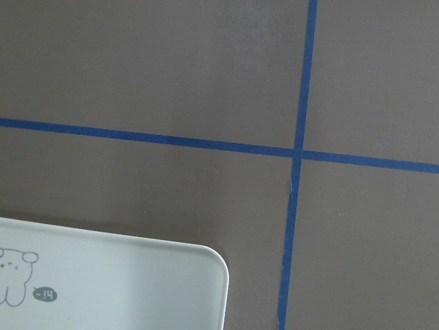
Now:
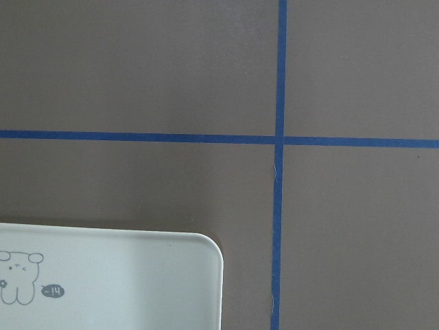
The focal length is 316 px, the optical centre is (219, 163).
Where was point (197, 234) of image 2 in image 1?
[202, 246]
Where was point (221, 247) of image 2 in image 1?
[228, 262]
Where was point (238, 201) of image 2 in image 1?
[249, 214]
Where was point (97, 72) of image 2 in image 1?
[112, 67]
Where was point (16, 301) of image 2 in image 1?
[4, 302]
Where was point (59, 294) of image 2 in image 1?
[51, 298]
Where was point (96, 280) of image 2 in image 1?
[92, 287]
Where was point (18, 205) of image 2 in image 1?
[16, 200]
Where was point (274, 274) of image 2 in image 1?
[281, 296]
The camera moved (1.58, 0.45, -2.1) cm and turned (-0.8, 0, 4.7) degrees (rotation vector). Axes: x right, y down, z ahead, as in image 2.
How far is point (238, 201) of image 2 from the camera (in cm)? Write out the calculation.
Match in image 1: (249, 214)
Lens distortion: small
With the camera's turn undone = (249, 214) rotated by (0.8, 0, -4.7) degrees = (253, 207)
Shift in x = 253 − 238 = 15 px
Pixels from centre = 253 − 219 = 34 px
Depth = (focal length × move right − pixels from centre × move ahead) / shift = (316 × 1.58 − 34 × (-2.1)) / 15 = (499.28 − (-71.4)) / 15 = 570.68 / 15 = 38.0 cm
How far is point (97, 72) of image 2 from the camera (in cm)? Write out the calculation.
Match in image 1: (112, 67)
Lens distortion: small
With the camera's turn undone = (112, 67) rotated by (0.8, 0, -4.7) degrees = (104, 71)
Shift in x = 104 − 97 = 7 px, too small to triangulate
Depth ≈ 39.3 cm
